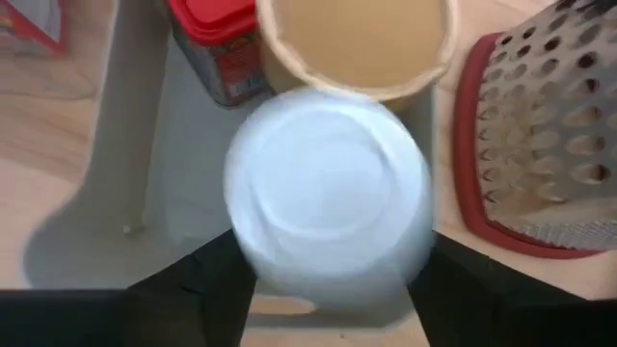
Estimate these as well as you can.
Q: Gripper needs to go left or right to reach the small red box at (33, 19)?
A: left
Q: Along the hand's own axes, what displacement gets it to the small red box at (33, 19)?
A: 14.6 cm left, 7.4 cm up, 7.6 cm forward
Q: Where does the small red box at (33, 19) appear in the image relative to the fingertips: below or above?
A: above
